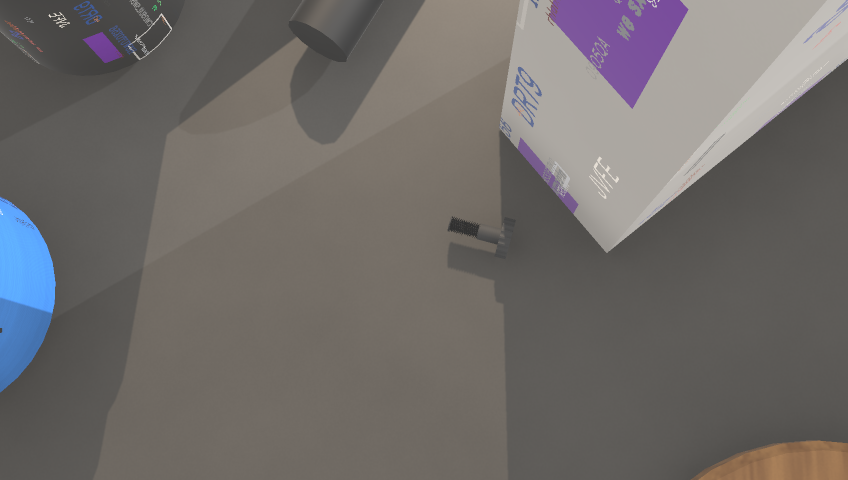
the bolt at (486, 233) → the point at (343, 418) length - 81 mm
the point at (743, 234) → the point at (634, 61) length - 146 mm
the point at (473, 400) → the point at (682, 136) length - 142 mm
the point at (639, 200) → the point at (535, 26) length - 59 mm
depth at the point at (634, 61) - 207 mm
